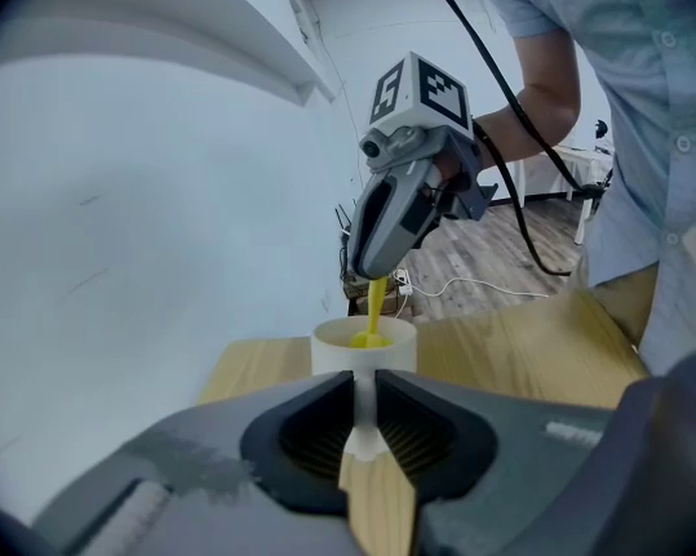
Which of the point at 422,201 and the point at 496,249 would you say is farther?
the point at 496,249

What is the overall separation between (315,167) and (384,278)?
45.30 inches

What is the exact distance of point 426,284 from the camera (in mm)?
1602

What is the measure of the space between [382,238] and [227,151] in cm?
51.2

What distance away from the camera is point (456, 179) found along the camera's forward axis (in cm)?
14.9

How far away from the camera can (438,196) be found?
0.14 meters

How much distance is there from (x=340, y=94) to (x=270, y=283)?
1904 mm

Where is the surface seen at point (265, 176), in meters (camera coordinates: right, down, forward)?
(-0.269, -0.328, 0.560)

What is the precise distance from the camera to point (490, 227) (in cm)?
197.9

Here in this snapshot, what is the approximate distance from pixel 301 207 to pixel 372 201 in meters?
0.71

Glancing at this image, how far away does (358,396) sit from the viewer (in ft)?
0.35

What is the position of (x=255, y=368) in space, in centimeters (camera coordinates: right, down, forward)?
(-14.5, 14.1, 27.5)

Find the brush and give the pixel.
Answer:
[372,315]

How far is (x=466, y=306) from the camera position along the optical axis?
1306 millimetres

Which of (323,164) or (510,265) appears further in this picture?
(510,265)

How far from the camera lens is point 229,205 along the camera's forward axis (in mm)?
406

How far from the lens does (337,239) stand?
129.6 cm

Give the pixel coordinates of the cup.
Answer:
[362, 347]

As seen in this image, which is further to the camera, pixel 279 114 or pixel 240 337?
pixel 279 114
